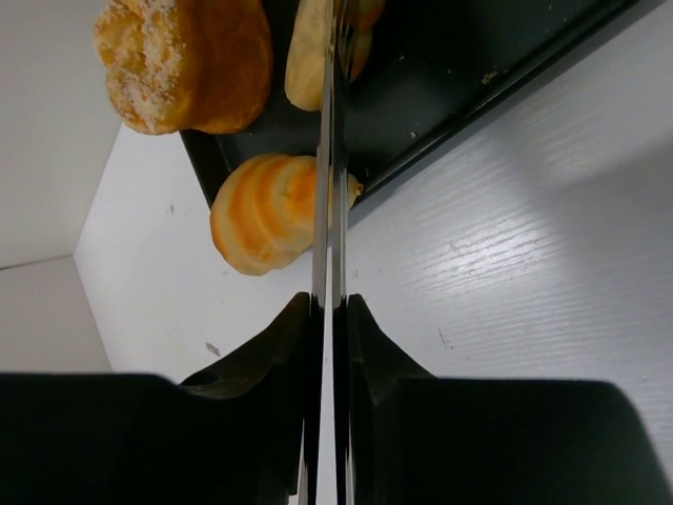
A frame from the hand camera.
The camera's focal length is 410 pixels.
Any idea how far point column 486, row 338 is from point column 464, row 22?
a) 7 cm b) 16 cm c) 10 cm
b)
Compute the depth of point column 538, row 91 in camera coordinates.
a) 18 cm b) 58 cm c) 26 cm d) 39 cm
a)
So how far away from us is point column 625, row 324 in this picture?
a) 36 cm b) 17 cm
b)
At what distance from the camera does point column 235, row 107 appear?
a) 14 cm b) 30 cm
b)
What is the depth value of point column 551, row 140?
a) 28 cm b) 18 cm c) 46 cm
b)
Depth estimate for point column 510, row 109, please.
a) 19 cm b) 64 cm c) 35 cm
a)
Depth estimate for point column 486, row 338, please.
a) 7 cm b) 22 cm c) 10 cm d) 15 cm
b)
